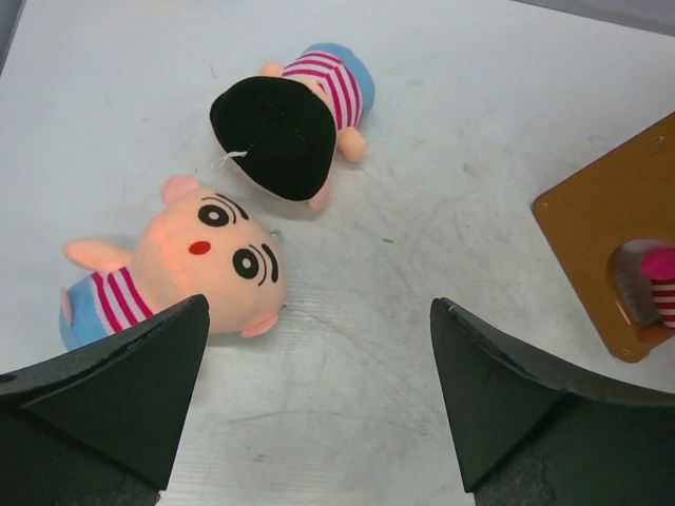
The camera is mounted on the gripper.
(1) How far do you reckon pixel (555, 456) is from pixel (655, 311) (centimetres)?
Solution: 45.5 centimeters
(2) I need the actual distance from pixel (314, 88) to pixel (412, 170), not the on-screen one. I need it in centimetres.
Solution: 14.1 centimeters
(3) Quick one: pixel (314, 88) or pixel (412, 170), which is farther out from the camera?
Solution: pixel (412, 170)
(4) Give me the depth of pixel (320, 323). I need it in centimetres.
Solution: 38.6 centimeters
